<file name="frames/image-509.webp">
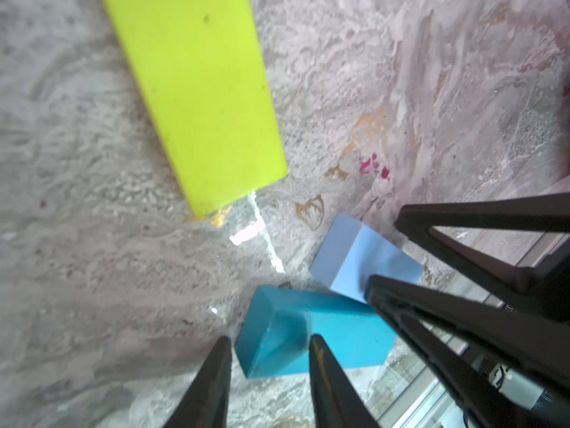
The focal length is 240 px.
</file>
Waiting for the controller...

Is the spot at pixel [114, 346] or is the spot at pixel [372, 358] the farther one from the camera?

spot at pixel [372, 358]

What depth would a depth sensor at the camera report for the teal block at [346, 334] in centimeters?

11.2

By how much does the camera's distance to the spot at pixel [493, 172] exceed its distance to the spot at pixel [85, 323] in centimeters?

10.9

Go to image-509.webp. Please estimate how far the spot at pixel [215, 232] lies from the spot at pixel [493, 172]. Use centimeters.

19.8

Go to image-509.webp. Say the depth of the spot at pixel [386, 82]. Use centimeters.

10.3

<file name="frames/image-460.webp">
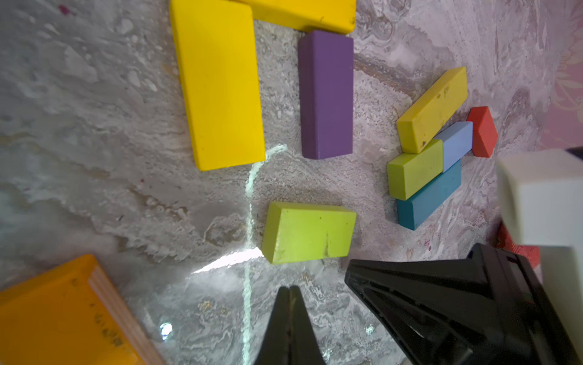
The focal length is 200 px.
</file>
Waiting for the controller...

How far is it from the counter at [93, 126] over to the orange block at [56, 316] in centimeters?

6.3

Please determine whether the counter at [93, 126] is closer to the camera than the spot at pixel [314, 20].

yes

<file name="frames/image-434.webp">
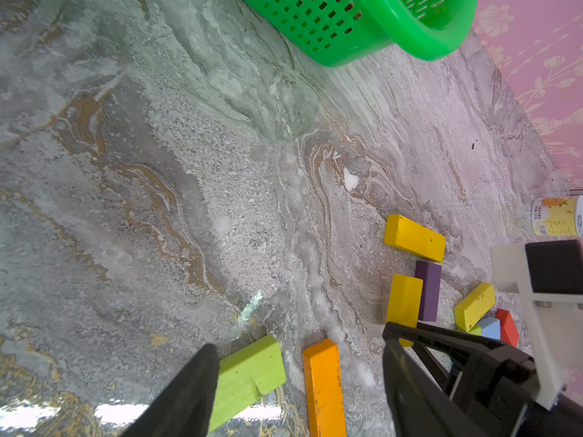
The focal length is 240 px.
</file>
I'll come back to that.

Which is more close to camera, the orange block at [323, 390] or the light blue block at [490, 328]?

orange block

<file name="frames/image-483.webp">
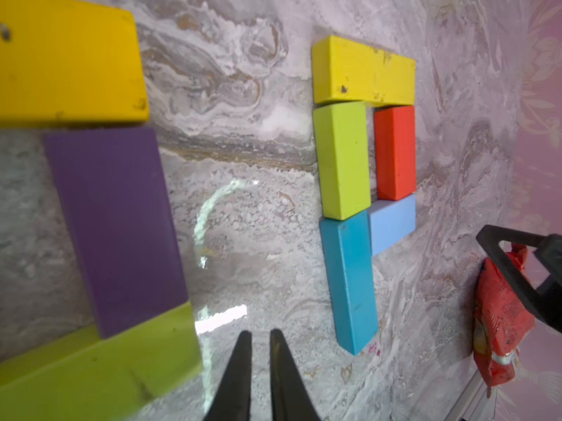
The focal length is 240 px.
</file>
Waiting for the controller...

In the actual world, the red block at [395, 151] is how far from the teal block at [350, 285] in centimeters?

9.1

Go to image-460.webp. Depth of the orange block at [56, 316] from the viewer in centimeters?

7.0

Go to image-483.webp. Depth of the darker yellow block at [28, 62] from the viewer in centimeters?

5.3

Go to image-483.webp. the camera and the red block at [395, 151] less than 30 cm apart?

yes

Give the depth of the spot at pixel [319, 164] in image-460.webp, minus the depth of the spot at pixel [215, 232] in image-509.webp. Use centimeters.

5.2

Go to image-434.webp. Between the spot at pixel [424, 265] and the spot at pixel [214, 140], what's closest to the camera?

spot at pixel [214, 140]

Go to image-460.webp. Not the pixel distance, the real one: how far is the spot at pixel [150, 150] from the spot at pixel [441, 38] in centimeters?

24.1

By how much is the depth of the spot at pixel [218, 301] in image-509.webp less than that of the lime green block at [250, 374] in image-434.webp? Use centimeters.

7.5

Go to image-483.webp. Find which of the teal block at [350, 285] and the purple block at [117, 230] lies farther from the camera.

teal block

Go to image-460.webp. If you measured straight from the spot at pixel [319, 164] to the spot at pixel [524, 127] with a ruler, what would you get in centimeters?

44.7

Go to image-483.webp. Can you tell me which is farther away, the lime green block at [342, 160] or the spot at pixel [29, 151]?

lime green block at [342, 160]

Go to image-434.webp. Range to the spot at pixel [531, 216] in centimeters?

47.0

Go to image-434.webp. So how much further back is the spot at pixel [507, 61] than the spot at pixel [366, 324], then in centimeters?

15.1

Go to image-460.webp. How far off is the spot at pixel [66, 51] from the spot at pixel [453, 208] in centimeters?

34.7

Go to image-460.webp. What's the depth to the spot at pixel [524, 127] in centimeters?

35.0

